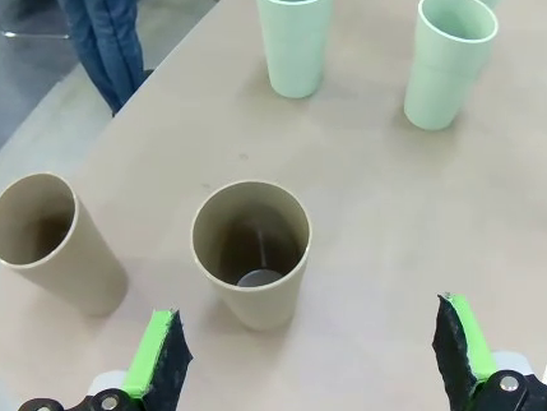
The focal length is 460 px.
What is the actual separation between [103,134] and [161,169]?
103mm

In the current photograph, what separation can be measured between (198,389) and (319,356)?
0.396 feet

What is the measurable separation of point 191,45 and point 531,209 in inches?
20.29

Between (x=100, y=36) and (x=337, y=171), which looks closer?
(x=337, y=171)

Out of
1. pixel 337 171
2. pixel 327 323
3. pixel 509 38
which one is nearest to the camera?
pixel 327 323

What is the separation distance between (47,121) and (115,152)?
1.438m

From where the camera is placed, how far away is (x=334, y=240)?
49.0 centimetres

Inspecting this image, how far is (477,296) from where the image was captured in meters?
0.450

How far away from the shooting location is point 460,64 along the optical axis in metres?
0.438

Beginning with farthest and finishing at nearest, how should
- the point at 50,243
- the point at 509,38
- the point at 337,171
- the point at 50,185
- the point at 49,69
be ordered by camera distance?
the point at 49,69 > the point at 509,38 > the point at 337,171 > the point at 50,243 > the point at 50,185

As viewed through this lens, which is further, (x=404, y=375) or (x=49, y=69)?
(x=49, y=69)

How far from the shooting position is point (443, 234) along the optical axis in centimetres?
48.7

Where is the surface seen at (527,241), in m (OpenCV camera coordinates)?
(0.291, 0.045, 0.476)

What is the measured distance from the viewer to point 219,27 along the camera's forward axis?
662mm

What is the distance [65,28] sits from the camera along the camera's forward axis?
2.057 meters

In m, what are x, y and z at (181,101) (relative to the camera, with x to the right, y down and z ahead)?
(-0.121, -0.137, 0.593)

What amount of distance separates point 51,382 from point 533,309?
513mm

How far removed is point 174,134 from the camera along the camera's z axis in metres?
0.565

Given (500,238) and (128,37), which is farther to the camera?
(128,37)

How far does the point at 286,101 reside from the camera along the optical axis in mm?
585

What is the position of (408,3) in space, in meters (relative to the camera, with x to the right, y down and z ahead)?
(0.222, -0.325, 0.679)

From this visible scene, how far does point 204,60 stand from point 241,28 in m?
0.085

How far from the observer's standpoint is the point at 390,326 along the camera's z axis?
0.442 metres
